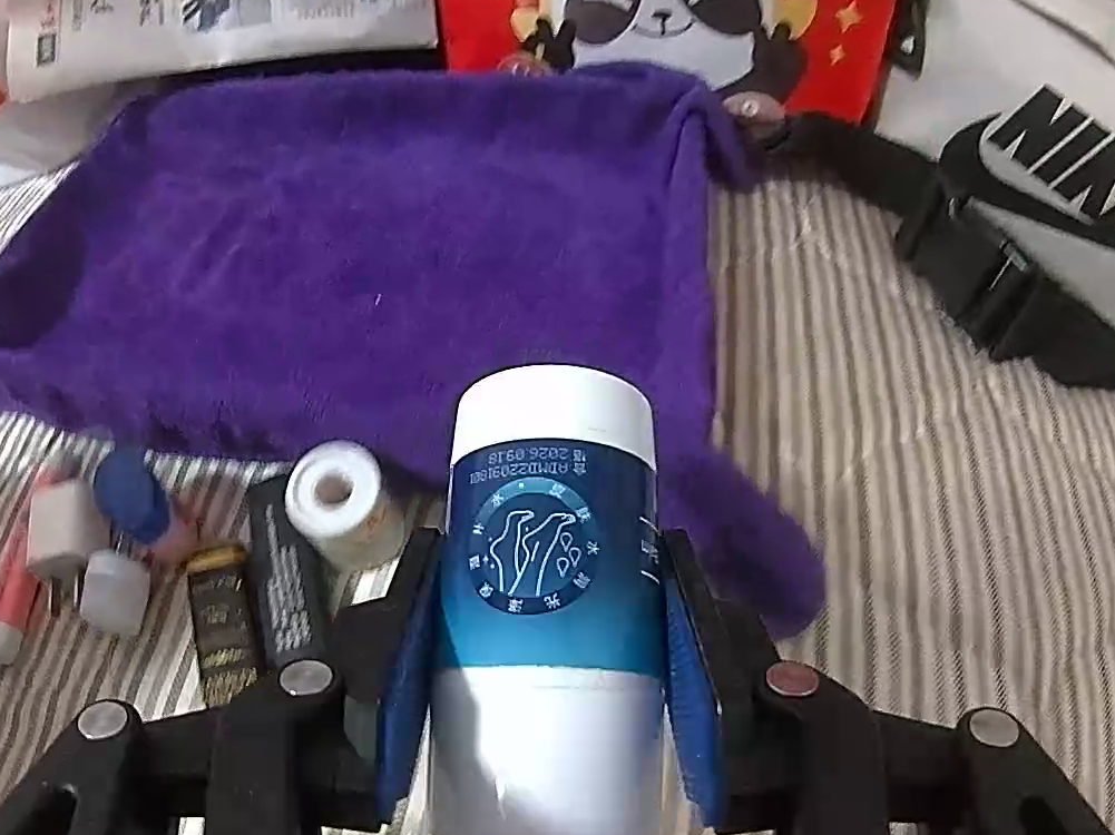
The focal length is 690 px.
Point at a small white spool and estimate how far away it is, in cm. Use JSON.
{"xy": [340, 503], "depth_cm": 19.3}
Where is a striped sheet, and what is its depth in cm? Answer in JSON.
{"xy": [1082, 563], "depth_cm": 18.5}
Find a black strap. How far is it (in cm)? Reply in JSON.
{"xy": [995, 293], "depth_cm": 23.3}
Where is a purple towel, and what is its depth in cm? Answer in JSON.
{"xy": [271, 267], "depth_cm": 28.5}
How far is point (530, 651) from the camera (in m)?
0.09
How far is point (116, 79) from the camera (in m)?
0.32
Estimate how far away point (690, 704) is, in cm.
7.8
